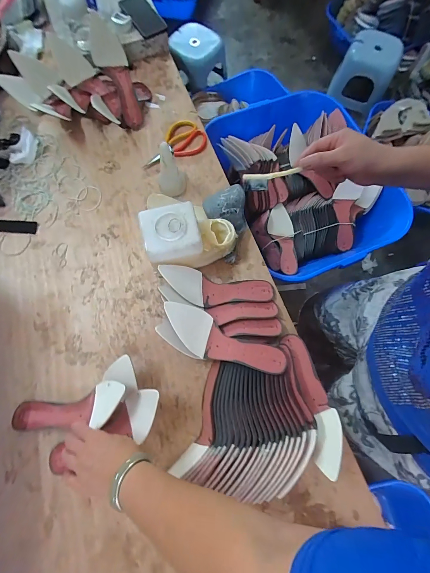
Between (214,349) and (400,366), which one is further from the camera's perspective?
(214,349)

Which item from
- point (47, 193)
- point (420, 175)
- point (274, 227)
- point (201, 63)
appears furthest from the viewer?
point (201, 63)

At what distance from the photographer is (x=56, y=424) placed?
53.9cm

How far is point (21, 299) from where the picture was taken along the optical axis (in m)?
0.639

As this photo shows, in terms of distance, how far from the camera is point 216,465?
0.467 meters

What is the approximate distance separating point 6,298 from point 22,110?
56.2cm

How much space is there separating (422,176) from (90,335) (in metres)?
0.665

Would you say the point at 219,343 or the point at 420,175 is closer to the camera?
the point at 420,175

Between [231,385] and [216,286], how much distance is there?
21.8cm

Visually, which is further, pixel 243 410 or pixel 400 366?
pixel 243 410

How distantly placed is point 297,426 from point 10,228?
0.783 metres

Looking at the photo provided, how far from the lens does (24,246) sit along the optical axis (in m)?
0.672

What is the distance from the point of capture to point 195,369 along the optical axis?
23.57 inches

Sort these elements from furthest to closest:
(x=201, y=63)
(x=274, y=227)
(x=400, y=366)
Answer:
(x=201, y=63) → (x=274, y=227) → (x=400, y=366)

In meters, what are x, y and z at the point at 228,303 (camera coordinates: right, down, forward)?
(0.030, 0.037, 0.620)

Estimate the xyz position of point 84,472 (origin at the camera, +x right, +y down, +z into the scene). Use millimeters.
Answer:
(-186, 265, 397)

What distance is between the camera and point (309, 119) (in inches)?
40.49

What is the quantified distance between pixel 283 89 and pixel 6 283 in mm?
1798

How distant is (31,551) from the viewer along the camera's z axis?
49.9 centimetres

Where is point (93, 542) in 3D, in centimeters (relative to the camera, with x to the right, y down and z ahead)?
(-22.1, 46.5, 50.5)

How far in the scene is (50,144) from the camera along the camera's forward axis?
0.751 metres

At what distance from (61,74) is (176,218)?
0.521 meters

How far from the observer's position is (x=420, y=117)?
1.380m
